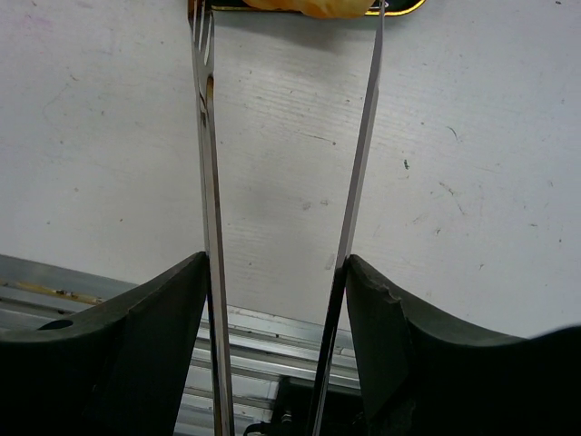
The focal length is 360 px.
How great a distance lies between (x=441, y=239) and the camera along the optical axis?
0.303 meters

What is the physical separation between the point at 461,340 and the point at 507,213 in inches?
11.20

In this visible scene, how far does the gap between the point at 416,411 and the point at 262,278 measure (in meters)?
0.242

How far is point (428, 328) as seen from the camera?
2.94 inches

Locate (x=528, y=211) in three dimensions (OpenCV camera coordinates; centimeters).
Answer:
(20.3, -1.0, 30.0)

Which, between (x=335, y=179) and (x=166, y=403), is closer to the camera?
(x=166, y=403)

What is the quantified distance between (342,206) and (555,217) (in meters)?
0.184

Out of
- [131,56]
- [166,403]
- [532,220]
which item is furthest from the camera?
[532,220]

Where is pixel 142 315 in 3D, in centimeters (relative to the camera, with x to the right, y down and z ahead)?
(-3.6, 2.3, 8.7)

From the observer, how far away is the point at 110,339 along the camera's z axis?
0.071m

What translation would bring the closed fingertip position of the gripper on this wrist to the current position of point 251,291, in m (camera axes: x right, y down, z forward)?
(-0.028, 0.042, 0.160)

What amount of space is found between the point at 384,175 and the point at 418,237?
0.061m

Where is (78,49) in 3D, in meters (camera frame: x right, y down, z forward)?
(-0.163, -0.133, 0.270)

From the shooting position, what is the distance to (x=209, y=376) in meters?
0.324

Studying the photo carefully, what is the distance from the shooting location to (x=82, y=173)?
11.32 inches

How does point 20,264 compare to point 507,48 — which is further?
point 20,264

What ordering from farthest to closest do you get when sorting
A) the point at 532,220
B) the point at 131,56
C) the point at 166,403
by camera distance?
the point at 532,220 > the point at 131,56 > the point at 166,403

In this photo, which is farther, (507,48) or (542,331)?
(542,331)

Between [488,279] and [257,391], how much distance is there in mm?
233

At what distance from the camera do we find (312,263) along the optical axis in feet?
1.003

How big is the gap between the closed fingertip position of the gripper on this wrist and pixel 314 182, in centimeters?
15.4

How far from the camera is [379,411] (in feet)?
0.314

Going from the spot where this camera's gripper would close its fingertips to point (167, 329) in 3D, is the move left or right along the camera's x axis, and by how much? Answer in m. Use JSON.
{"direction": "left", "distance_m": 0.030}

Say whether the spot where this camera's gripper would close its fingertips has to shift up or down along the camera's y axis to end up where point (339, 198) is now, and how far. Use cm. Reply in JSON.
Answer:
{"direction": "up", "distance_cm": 3.7}

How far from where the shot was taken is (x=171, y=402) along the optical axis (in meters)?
0.107

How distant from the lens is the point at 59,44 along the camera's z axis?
0.269 metres

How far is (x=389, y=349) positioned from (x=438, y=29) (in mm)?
275
